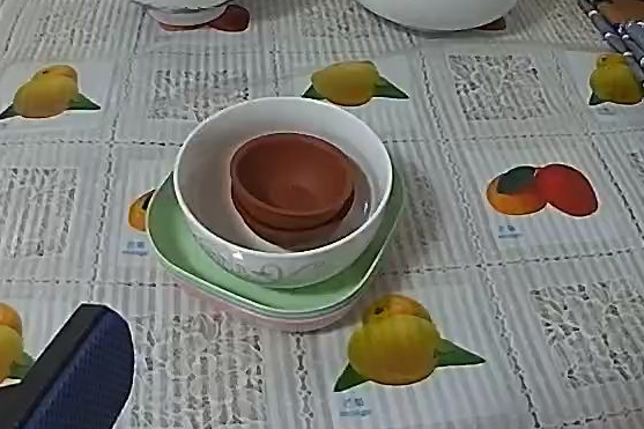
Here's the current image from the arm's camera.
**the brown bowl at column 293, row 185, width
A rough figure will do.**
roughly 7 centimetres

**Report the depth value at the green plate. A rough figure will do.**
roughly 37 centimetres

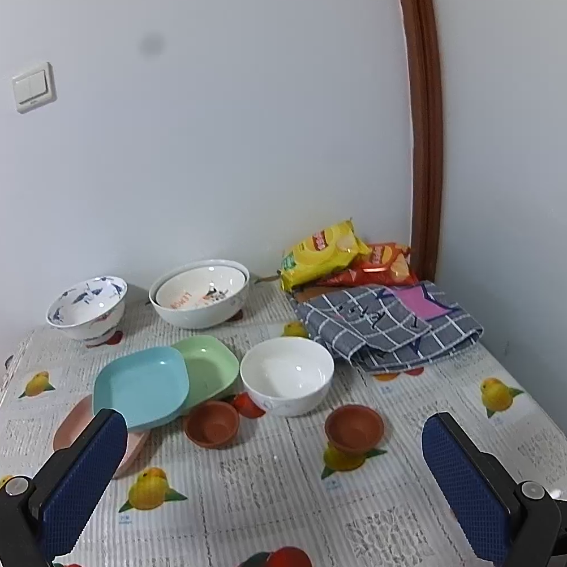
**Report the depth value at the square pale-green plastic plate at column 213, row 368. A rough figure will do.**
roughly 54 centimetres

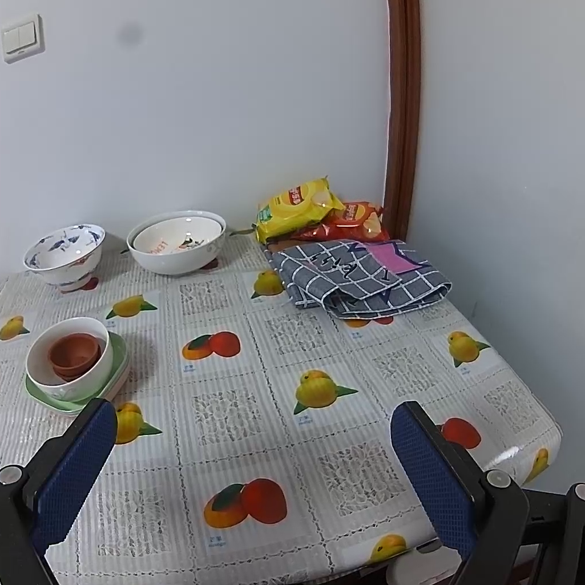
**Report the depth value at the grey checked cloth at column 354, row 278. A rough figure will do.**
roughly 57 centimetres

